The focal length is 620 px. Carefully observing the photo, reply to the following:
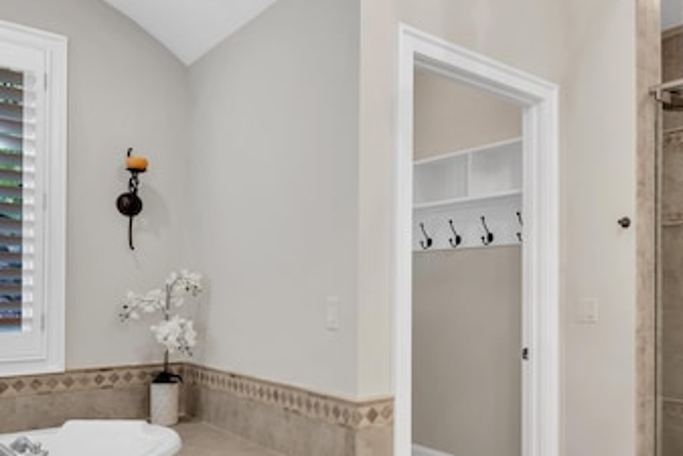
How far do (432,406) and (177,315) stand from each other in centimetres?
158

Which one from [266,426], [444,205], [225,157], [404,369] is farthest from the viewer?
[444,205]

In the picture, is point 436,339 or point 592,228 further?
point 436,339

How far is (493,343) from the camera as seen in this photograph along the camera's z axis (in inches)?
132

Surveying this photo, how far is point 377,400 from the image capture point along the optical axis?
2.11 metres

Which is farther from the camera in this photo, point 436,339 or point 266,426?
point 436,339

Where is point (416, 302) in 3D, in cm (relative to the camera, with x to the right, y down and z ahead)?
(49, 49, 394)

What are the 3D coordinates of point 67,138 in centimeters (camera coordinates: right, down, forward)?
(-120, -38, 312)

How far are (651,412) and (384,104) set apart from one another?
1.74 m

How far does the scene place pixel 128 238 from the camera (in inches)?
128

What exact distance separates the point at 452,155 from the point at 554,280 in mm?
1228

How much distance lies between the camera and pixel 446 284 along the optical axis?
3710 mm

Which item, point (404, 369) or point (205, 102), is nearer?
point (404, 369)

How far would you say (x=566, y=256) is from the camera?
278cm

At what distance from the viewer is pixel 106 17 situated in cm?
329

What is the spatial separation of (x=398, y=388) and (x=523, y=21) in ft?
5.61

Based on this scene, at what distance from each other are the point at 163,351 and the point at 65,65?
1.40 meters

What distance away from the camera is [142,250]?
3293 mm

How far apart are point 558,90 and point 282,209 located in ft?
4.58

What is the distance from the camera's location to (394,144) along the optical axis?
2265mm

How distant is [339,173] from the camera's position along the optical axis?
7.48 feet

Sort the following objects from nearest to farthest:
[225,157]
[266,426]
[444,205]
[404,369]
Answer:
1. [404,369]
2. [266,426]
3. [225,157]
4. [444,205]

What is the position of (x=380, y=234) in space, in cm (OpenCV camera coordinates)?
(15, 3, 220)
